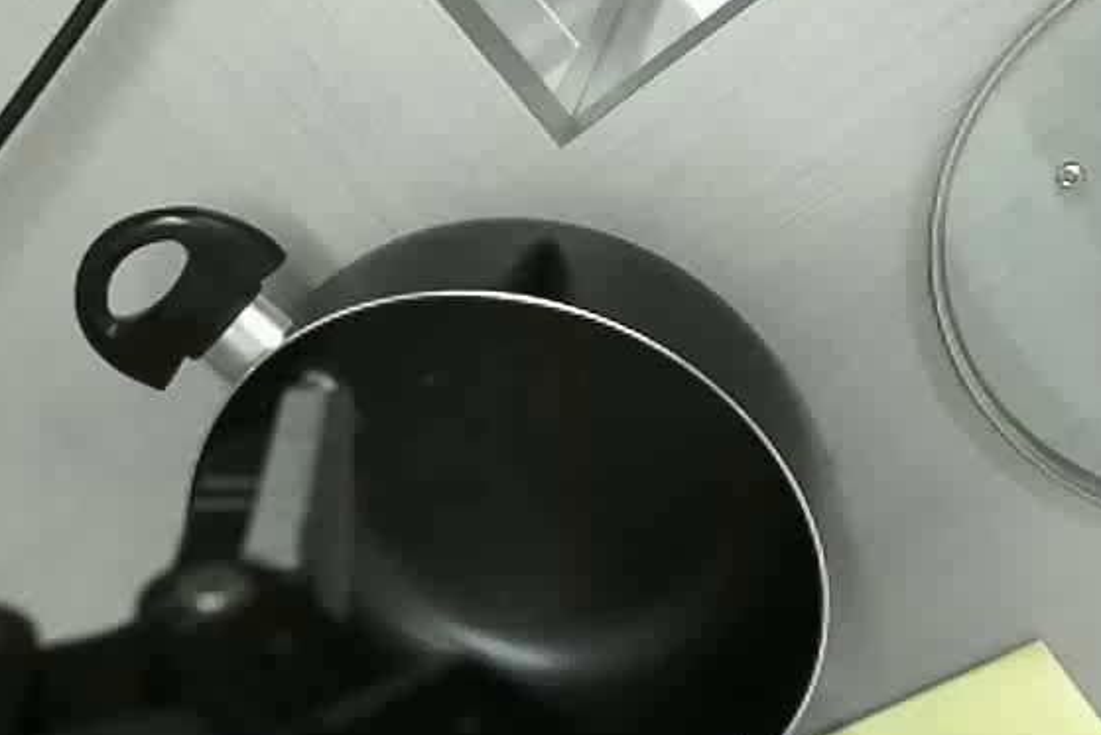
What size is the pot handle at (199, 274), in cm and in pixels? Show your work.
Actual span ≈ 7.6 cm
Edges: (83, 334), (269, 239)
Span in pixels = √((269 − 83)² + (334 − 239)²) = 209 px
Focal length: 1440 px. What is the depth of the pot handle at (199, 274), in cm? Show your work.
Distance from the camera = focal length × actual span ÷ span in pixels = 1440 × 7.6 ÷ 209 = 52.4 cm
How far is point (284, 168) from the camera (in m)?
0.61
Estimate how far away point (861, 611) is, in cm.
64.2
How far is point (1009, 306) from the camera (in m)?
0.57
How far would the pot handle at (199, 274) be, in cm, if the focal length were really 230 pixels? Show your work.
Distance from the camera = focal length × actual span ÷ span in pixels = 230 × 7.6 ÷ 209 = 8.4 cm
